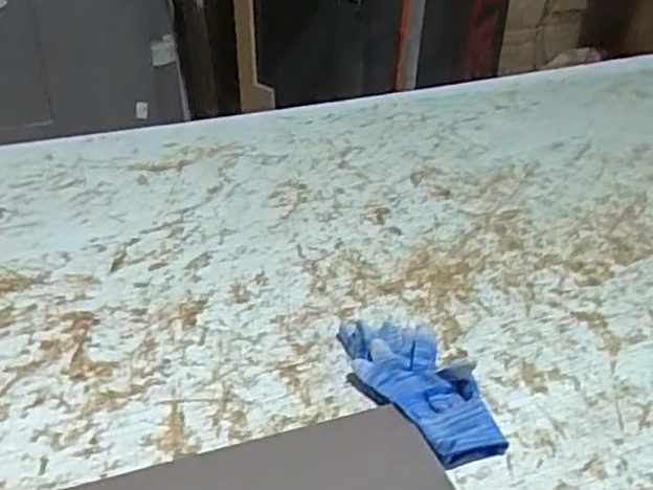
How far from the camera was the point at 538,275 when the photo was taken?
0.914 m

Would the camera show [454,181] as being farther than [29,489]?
Yes

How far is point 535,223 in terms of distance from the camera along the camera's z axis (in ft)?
3.443

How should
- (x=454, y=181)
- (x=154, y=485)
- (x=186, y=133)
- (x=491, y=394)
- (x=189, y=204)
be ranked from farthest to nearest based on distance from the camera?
(x=186, y=133)
(x=454, y=181)
(x=189, y=204)
(x=491, y=394)
(x=154, y=485)

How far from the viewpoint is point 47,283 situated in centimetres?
84.3

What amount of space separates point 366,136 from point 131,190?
503mm

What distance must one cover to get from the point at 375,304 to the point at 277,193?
34.8 cm

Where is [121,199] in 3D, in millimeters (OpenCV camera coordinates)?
(-321, -72, 1070)

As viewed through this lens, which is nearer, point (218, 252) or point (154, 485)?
point (154, 485)

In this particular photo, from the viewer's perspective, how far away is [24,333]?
754 millimetres

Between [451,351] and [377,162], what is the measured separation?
0.581m

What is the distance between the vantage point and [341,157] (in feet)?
4.165

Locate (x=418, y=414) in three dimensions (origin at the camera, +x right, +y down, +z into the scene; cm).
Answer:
(8.6, 15.8, 63.8)

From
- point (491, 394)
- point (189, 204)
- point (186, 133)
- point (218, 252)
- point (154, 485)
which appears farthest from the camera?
point (186, 133)

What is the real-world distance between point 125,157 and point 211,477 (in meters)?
0.788

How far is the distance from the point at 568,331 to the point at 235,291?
0.401 meters

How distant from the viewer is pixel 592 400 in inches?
27.59

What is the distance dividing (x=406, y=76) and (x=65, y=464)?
244.5cm

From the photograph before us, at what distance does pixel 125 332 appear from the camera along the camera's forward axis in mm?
759

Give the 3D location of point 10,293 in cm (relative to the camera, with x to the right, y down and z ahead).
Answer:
(-38.1, 5.9, 82.3)

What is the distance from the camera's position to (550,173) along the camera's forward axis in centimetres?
124.3

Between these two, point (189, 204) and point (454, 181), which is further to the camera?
point (454, 181)

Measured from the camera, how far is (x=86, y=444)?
0.616 metres
